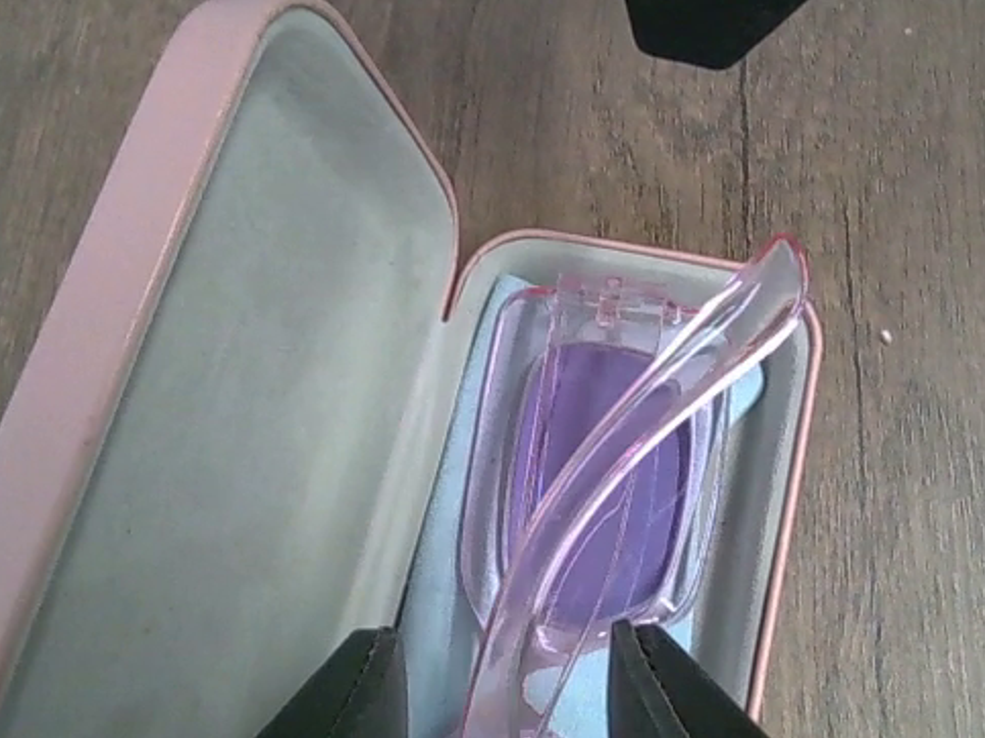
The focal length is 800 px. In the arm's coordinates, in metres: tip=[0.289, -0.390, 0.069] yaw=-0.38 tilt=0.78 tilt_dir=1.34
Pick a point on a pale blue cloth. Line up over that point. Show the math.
Pale blue cloth: pixel (439, 624)
Going straight down, the gripper lands at: (548, 672)
Offset right in the image ≈ -0.021 m
Offset up in the image ≈ 0.009 m
Image right, in the arm's axes = (cos(yaw), sin(yaw)) = (cos(-0.38), sin(-0.38)) = (0.929, -0.371)
Image up, in the arm's axes = (-sin(yaw), cos(yaw)) = (0.371, 0.929)
Move = offset right × image right + offset up × image up = -0.021 × (0.929, -0.371) + 0.009 × (0.371, 0.929) = (-0.016, 0.016) m
Goal = tip + move = (0.289, -0.390) + (-0.016, 0.016) = (0.273, -0.374) m
Distance to move = √((-0.016)² + 0.016²) = 0.023 m
Lined up to begin with (within 0.02 m)? 0.023 ≥ 0.02, so no
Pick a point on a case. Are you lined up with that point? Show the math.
Case: pixel (194, 510)
Going straight down, the gripper lands at: (548, 672)
Offset right in the image ≈ -0.038 m
Offset up in the image ≈ 0.019 m
Image right, in the arm's axes = (cos(yaw), sin(yaw)) = (cos(-0.38), sin(-0.38)) = (0.929, -0.371)
Image up, in the arm's axes = (-sin(yaw), cos(yaw)) = (0.371, 0.929)
Move = offset right × image right + offset up × image up = -0.038 × (0.929, -0.371) + 0.019 × (0.371, 0.929) = (-0.028, 0.032) m
Goal = tip + move = (0.289, -0.390) + (-0.028, 0.032) = (0.261, -0.358) m
Distance to move = √((-0.028)² + 0.032²) = 0.043 m
Lined up (within 0.02 m)? 0.043 ≥ 0.02, so no
